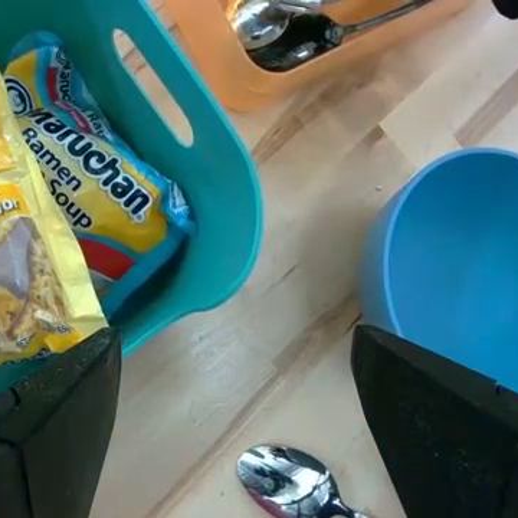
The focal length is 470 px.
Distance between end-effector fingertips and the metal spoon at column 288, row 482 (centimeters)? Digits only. 21.5
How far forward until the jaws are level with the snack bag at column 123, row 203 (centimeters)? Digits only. 12.3
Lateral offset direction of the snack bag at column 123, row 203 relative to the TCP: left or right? left
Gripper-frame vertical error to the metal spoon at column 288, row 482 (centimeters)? 16.8 down
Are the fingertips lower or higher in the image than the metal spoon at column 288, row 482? higher
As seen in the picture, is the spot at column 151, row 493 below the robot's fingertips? yes
